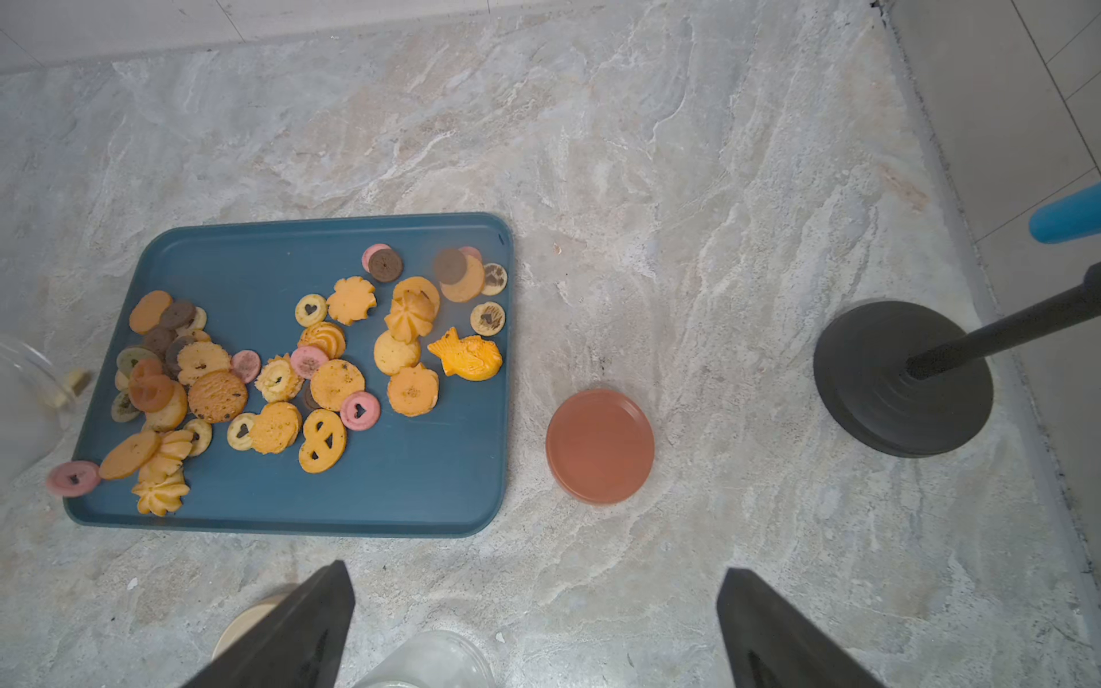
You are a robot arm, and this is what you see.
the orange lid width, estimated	3.2in
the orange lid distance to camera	11.8in
